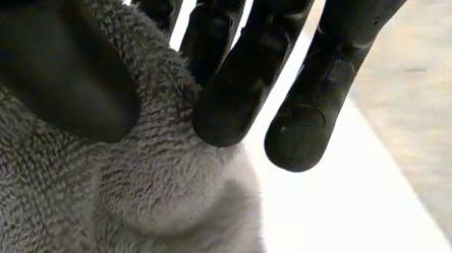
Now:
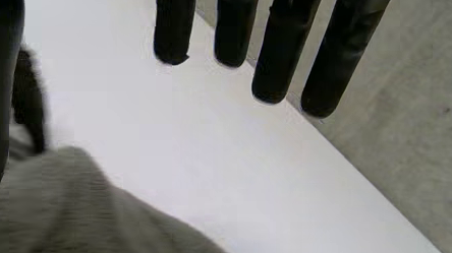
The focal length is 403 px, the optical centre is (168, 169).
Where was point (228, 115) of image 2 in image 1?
[322, 169]
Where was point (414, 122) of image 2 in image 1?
out of view
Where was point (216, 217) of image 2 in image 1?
out of view
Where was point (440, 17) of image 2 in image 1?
out of view
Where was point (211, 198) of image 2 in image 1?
out of view
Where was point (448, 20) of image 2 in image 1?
out of view
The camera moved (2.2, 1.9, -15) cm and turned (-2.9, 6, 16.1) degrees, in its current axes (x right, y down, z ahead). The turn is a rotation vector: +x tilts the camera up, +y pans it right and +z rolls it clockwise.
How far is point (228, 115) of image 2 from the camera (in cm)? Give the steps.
Same point in image 1: (322, 169)
Lens distortion: small
Without the rotation = (322, 169) rotated by (2.9, -6, -16.1) degrees = (268, 113)
Shift in x = 268 - 228 = 40 px
Pixels from centre = 268 - 168 = 100 px
Depth = (focal length * move right - pixels from centre * move ahead) / shift = (403 * 2.2 - 100 * (-15)) / 40 = (886.6 - (-1500)) / 40 = 2386.6 / 40 = 59.7 cm
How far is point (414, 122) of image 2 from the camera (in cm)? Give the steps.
Same point in image 1: out of view, so can't triangulate
Estimated depth ≈ 59.6 cm
